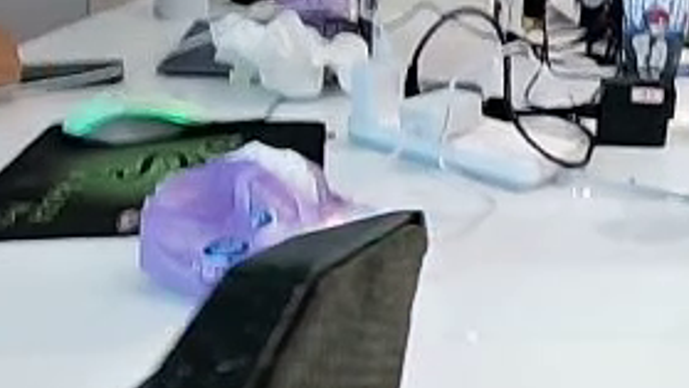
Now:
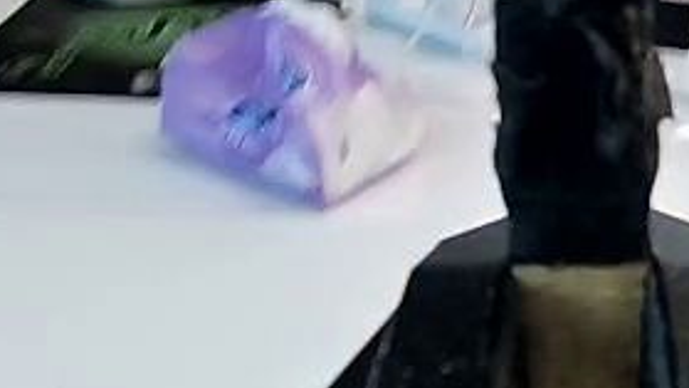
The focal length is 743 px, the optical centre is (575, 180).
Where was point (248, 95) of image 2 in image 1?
[220, 234]
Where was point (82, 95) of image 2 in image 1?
[69, 238]
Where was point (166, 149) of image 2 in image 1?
[144, 284]
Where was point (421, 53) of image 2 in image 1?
[399, 168]
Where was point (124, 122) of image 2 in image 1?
[106, 261]
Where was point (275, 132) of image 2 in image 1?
hidden
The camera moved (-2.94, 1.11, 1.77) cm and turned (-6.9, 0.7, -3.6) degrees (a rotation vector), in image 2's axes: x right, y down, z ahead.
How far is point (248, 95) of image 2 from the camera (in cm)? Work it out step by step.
Same point in image 1: (220, 234)
Lens distortion: small
Corrected for the turn = (220, 234) rotated by (6.9, -0.7, 3.6) degrees = (209, 122)
Shift in x = 209 - 248 = -39 px
Pixels from centre = 209 - 575 = -366 px
Depth = (focal length * move right - pixels from centre * move ahead) / shift = (743 * (-2.94) - (-366) * 1.77) / (-39) = (-2184.42 - (-647.82)) / (-39) = -1536.6 / (-39) = 39.4 cm
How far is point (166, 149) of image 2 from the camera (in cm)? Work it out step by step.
Same point in image 1: (144, 284)
Lens distortion: small
Corrected for the turn = (144, 284) rotated by (6.9, -0.7, 3.6) degrees = (132, 167)
Shift in x = 132 - 166 = -34 px
Pixels from centre = 132 - 575 = -443 px
Depth = (focal length * move right - pixels from centre * move ahead) / shift = (743 * (-2.94) - (-443) * 1.77) / (-34) = (-2184.42 - (-784.11)) / (-34) = -1400.31 / (-34) = 41.2 cm
